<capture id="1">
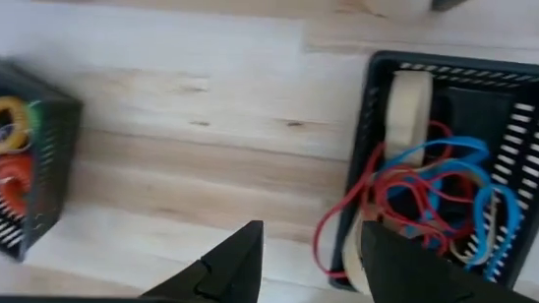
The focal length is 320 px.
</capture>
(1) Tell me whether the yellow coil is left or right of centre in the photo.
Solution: Left
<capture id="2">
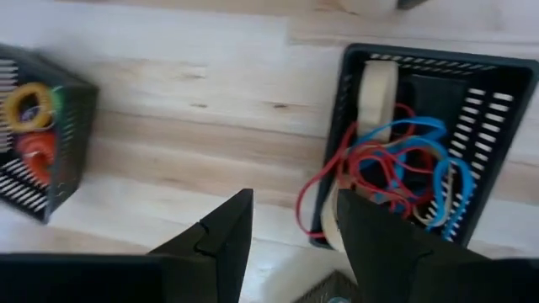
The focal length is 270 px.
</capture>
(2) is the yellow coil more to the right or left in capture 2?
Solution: Left
